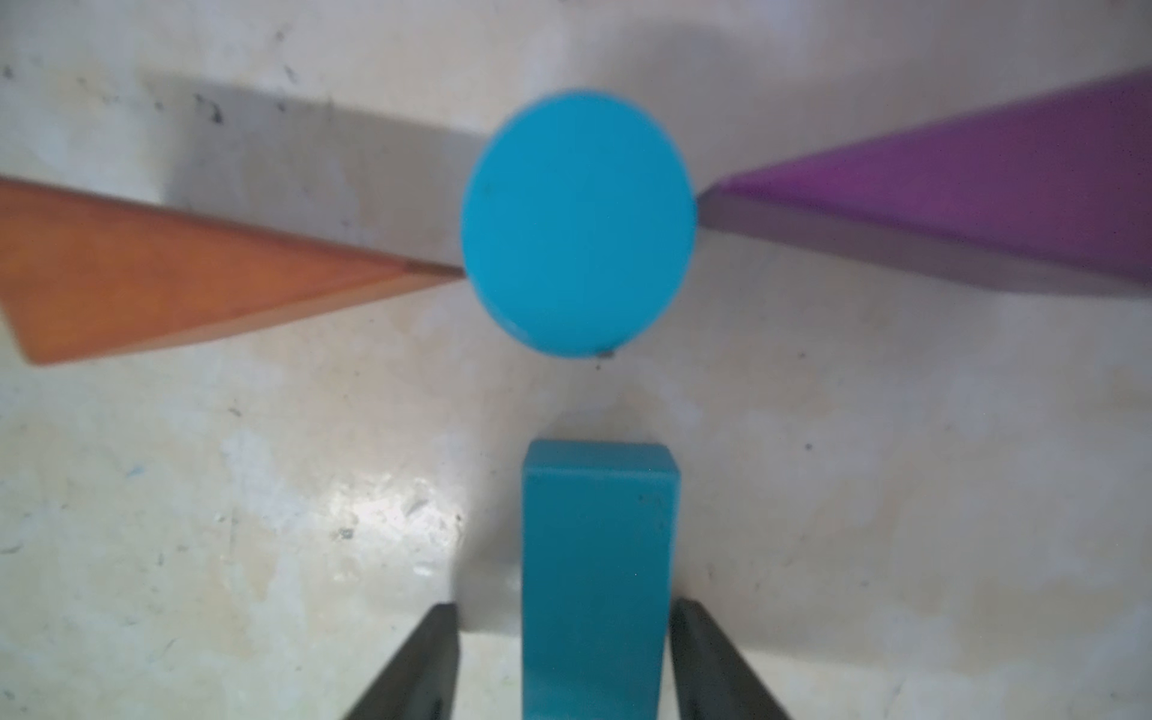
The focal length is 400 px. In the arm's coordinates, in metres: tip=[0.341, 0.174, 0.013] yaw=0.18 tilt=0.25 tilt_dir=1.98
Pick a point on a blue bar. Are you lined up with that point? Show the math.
Blue bar: pixel (598, 562)
Where the gripper would land: (571, 612)
Gap right in the image ≈ 0.005 m
Gap up in the image ≈ 0.022 m
Image right, in the arm's axes = (cos(yaw), sin(yaw)) = (cos(0.18), sin(0.18)) = (0.984, 0.179)
Image up, in the arm's axes = (-sin(yaw), cos(yaw)) = (-0.179, 0.984)
Move = gap right * image right + gap up * image up = 0.005 * (0.984, 0.179) + 0.022 * (-0.179, 0.984) = (0.001, 0.023) m
Goal = tip + move = (0.341, 0.174) + (0.001, 0.023) = (0.342, 0.197) m
Distance to move = sqrt(0.001^2 + 0.023^2) = 0.023 m
Lined up (within 0.02 m)? 0.023 >= 0.02, so no
